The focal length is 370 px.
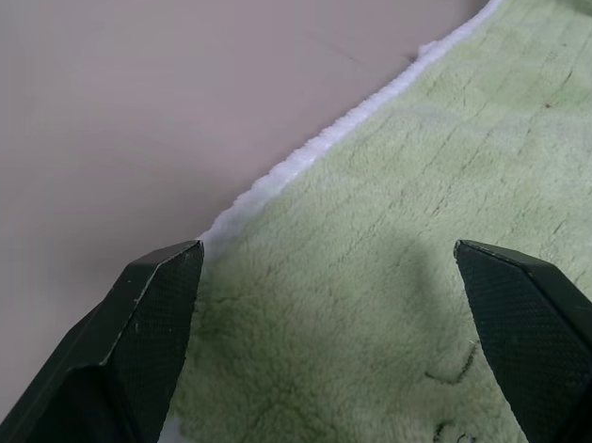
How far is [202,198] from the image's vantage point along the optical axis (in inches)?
5.12

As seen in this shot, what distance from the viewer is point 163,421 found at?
0.073 metres

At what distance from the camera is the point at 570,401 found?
6.1cm

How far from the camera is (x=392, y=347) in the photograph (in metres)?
0.098

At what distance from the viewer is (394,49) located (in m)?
0.194

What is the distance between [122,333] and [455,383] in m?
0.081

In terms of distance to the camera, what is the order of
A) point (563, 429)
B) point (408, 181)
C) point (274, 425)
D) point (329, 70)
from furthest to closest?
point (329, 70) → point (408, 181) → point (274, 425) → point (563, 429)

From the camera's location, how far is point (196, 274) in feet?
0.294

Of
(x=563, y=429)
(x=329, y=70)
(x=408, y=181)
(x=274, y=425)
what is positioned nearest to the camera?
(x=563, y=429)

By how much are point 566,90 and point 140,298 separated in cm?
20.3

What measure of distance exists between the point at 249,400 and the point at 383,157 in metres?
0.092

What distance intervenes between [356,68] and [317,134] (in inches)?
2.09

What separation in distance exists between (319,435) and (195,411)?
1.15 inches

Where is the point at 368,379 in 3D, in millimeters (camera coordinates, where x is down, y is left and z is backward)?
(40, -18, -93)

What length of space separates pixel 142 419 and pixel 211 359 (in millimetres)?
28

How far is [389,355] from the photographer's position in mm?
97

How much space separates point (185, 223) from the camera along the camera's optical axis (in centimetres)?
12.4

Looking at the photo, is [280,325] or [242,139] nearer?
[280,325]

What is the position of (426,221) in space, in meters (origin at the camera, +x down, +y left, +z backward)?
(0.000, -0.043, -0.122)

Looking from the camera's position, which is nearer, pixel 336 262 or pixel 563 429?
pixel 563 429

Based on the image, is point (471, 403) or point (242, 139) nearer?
point (471, 403)

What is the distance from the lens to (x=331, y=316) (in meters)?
0.100

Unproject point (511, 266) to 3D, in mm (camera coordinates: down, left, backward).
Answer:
(10, -45, -77)
